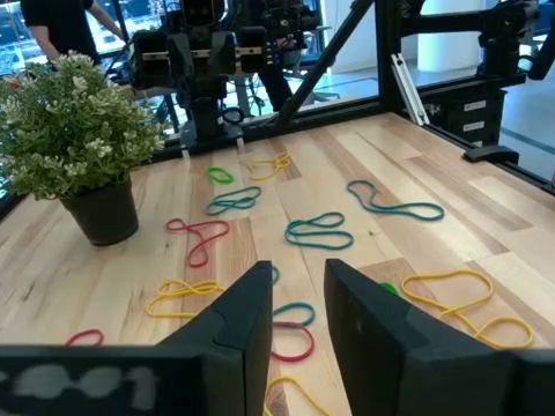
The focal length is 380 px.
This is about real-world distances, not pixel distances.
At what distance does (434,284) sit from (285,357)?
0.459ft

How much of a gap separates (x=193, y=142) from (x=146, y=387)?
71.5cm

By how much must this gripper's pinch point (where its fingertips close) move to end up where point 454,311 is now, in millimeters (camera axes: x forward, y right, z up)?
(177, 128, -59)

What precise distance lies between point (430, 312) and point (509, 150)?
0.321m

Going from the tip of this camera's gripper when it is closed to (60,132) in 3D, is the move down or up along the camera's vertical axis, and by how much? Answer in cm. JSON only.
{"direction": "up", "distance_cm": 9.7}

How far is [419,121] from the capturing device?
670 millimetres

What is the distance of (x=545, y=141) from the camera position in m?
2.250

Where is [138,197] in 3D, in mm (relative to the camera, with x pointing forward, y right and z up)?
(590, -222, 17)

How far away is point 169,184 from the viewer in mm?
612

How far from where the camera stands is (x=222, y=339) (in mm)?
62

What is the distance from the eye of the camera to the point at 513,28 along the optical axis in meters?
0.753

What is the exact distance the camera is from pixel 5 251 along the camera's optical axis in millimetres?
497

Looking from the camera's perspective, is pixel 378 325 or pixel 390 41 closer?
pixel 378 325

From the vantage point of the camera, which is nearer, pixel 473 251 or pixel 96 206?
pixel 473 251

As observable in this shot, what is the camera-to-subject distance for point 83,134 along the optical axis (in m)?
0.380

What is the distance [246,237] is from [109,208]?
6.82 inches

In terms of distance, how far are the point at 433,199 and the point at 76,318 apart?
400 mm

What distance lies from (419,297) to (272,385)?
0.137 m

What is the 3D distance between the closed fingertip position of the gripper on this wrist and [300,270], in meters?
0.255

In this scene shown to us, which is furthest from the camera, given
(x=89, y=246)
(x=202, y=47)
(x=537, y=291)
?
(x=202, y=47)

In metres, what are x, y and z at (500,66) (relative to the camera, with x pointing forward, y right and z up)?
(0.793, 0.466, 0.297)

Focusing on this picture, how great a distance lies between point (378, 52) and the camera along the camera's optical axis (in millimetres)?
718

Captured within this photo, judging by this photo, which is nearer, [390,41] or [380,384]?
[380,384]

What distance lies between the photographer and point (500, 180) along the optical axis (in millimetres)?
451

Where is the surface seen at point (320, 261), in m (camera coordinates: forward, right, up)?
(0.367, 0.042, -0.053)

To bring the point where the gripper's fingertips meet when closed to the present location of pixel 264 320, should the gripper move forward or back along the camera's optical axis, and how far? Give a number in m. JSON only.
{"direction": "back", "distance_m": 0.035}

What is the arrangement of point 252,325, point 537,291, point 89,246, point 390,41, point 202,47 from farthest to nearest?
point 390,41
point 202,47
point 89,246
point 537,291
point 252,325
